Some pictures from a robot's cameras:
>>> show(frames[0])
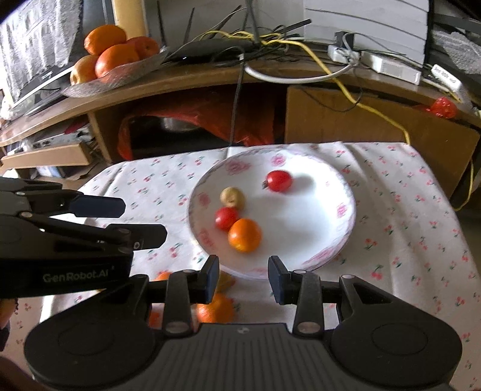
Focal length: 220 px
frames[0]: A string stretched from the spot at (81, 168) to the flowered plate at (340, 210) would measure 787 mm.
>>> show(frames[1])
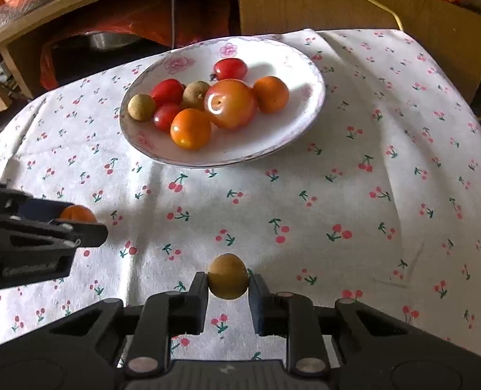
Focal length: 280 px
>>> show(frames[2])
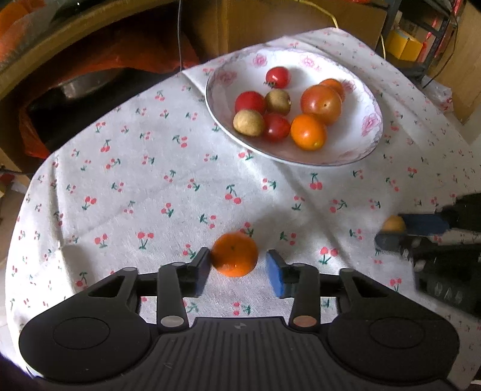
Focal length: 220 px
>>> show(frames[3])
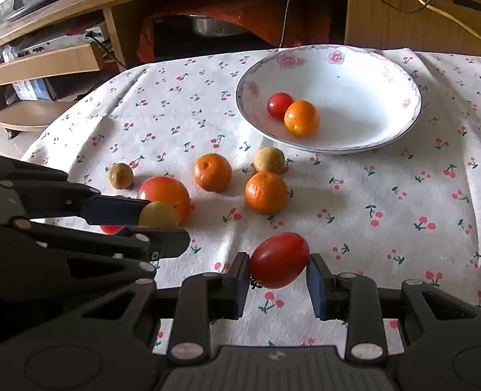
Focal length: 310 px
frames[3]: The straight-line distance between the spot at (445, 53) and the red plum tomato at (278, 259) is 409 mm.
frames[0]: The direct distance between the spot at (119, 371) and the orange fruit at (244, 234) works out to 173 mm.
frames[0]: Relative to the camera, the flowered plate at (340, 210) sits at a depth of 224 mm.
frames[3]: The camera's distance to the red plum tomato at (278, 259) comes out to 130 mm.
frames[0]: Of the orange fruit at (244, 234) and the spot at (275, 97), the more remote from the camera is the spot at (275, 97).
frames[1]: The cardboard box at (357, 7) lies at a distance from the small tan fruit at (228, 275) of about 376 mm.
